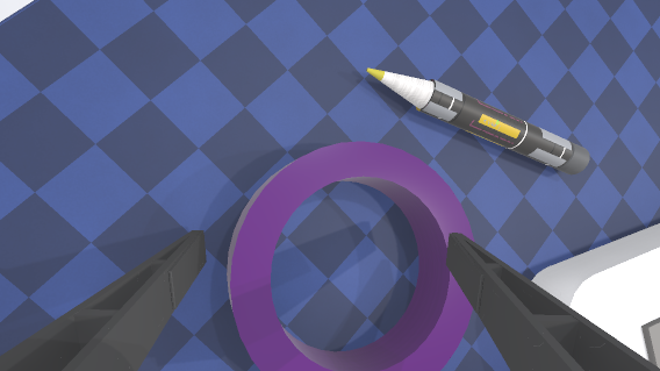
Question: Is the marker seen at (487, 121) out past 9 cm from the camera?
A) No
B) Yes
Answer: B

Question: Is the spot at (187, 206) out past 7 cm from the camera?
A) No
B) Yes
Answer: B

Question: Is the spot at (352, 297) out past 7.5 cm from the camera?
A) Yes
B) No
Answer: A

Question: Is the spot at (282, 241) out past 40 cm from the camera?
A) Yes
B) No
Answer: B

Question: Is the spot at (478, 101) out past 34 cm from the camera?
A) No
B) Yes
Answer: A

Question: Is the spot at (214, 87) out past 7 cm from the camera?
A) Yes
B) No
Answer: A

